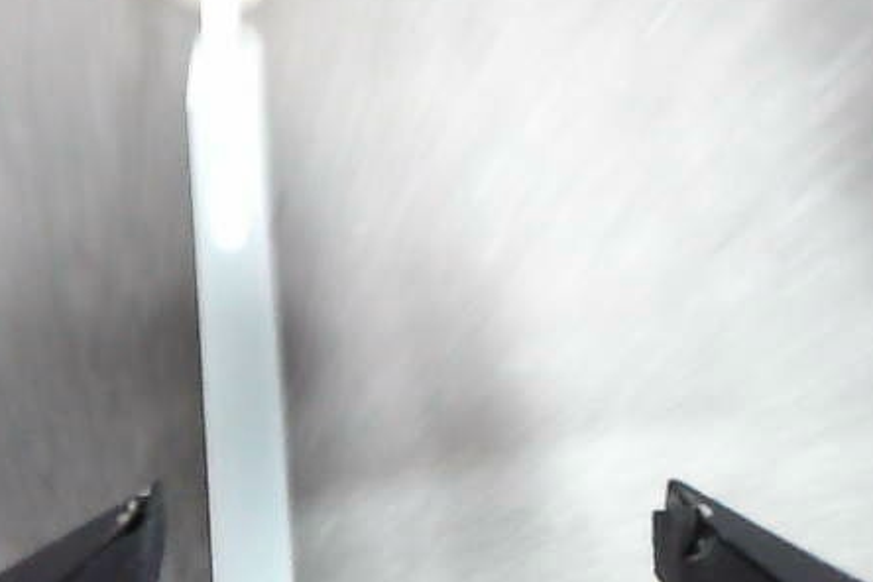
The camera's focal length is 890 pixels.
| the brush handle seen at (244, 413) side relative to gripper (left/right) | left |
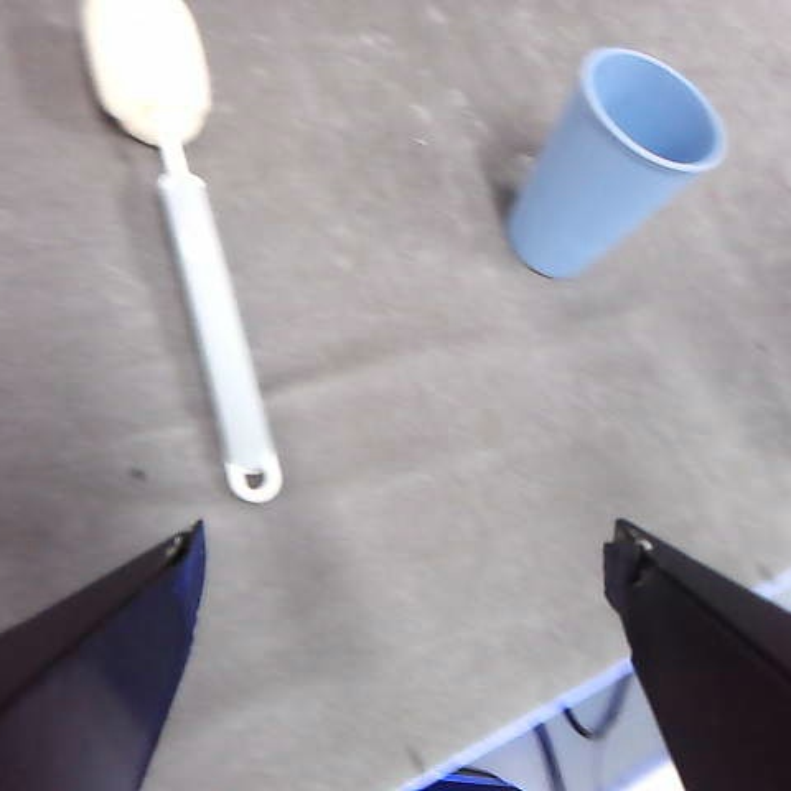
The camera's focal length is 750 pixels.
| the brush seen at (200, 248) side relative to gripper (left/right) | left |
